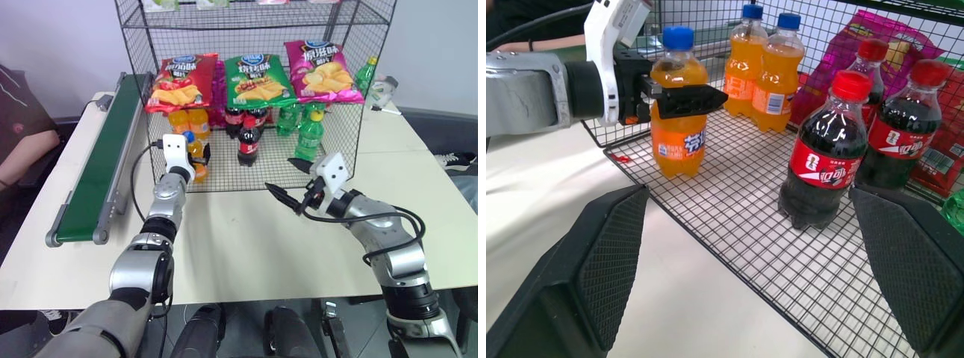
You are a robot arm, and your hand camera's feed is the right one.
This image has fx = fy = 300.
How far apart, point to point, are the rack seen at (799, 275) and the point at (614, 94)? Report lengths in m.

0.230

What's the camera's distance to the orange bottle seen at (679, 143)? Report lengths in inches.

12.3

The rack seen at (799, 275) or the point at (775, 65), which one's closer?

rack seen at (799, 275)

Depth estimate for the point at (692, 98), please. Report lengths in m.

0.272

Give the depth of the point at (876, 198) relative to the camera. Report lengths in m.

0.085

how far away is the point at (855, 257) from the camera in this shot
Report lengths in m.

0.293

